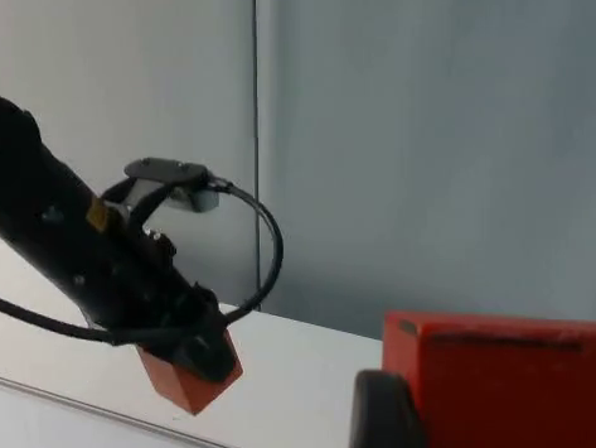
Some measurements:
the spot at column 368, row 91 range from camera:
0.752 metres
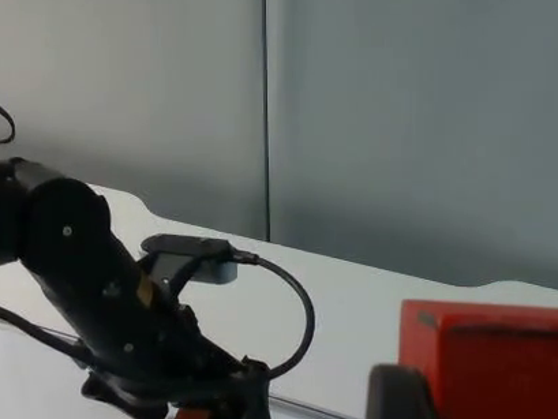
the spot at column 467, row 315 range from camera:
0.106 metres
